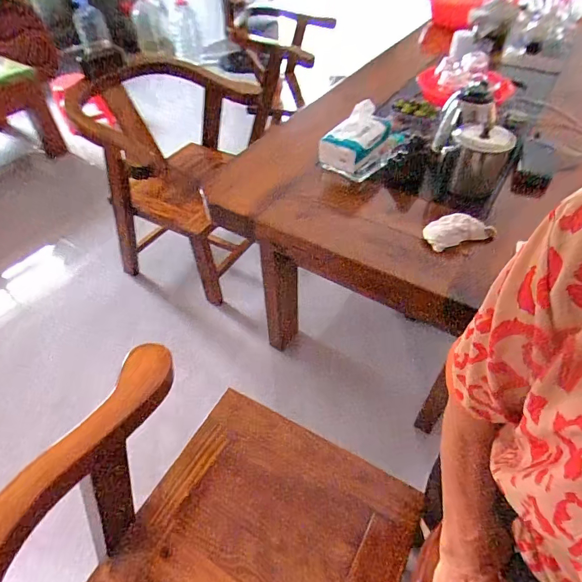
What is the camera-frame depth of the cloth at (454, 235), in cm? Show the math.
Opposite edges: (426, 242), (491, 226)
Actual size parallel to the image plane ≈ 12.5 cm
Size in pixels = √((491 - 426)² + (242 - 226)²) = 67 px
Focal length ≈ 400 px
Distance from the camera = focal length × actual size / size in pixels = 400 × 12.5 / 67 = 74.6 cm
